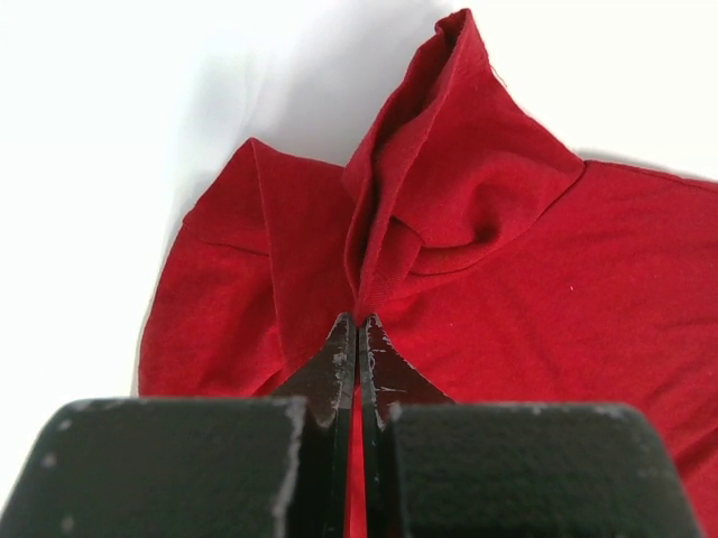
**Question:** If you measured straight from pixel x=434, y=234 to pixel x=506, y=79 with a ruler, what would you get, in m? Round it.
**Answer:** 0.08

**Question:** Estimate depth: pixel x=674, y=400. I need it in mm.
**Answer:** 268

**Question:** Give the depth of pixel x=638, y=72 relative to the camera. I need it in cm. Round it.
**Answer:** 21

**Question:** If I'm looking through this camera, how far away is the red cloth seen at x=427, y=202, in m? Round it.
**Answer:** 0.20

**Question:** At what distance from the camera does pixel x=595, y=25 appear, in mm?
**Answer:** 203

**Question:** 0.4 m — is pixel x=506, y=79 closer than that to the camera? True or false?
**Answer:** true

